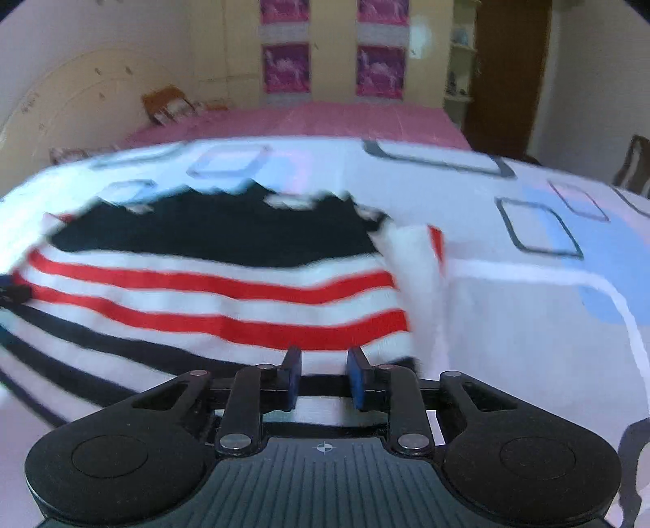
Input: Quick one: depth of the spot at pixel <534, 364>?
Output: roughly 6.4 in
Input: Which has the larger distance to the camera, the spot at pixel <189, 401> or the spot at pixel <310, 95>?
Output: the spot at pixel <310, 95>
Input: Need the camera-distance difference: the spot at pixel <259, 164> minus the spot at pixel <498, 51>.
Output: roughly -54.6 in
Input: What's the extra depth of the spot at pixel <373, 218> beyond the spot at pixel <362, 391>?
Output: roughly 7.0 in
